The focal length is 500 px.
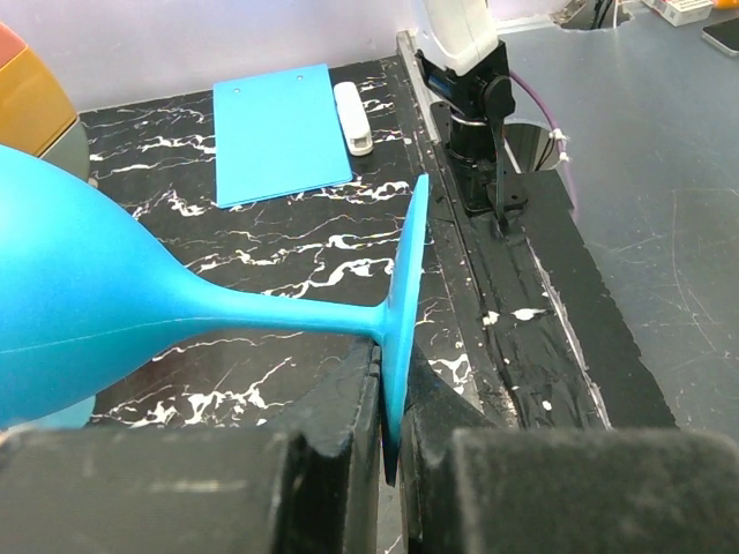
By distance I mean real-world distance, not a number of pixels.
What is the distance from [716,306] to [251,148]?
54.2 cm

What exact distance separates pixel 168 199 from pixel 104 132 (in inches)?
7.53

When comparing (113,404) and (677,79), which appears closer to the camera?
(113,404)

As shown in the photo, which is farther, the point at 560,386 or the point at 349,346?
the point at 349,346

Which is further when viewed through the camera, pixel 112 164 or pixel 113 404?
pixel 112 164

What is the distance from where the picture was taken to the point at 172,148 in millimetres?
667

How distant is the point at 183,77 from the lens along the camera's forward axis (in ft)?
2.518

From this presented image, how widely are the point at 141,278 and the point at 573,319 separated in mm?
411

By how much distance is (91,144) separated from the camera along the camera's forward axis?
27.18 inches

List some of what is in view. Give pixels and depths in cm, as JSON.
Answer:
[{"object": "blue board", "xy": [274, 127], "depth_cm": 65.1}]

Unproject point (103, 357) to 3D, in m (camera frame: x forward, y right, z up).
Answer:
(0.117, -0.061, -0.018)

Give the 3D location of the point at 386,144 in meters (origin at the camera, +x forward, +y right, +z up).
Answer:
(0.625, 0.022, 0.165)

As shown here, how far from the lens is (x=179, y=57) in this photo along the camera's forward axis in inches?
29.31

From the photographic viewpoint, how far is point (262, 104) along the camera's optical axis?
0.678 metres

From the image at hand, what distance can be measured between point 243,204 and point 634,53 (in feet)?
1.902

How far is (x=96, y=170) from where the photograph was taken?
658 millimetres

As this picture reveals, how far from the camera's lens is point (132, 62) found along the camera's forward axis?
29.21 inches

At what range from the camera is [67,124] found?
1.808 feet
